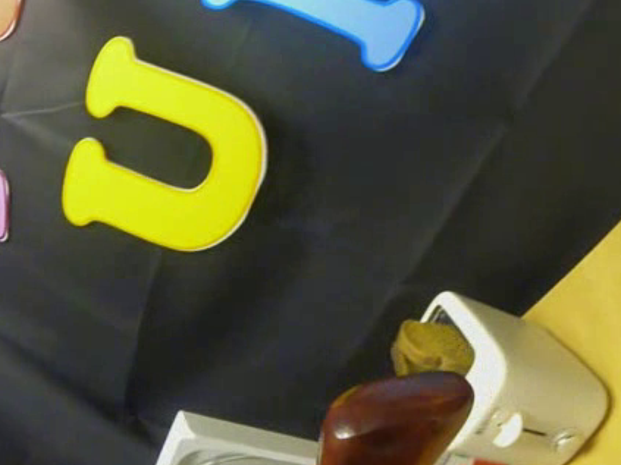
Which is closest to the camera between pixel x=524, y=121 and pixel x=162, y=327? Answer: pixel x=524, y=121
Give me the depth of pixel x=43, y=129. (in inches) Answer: 24.8
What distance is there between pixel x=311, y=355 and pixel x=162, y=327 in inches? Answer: 10.4
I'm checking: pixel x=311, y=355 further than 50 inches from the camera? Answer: No.
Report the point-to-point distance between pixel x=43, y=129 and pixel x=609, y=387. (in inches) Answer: 33.6
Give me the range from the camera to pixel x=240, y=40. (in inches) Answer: 21.3
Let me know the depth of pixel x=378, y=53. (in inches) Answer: 20.6
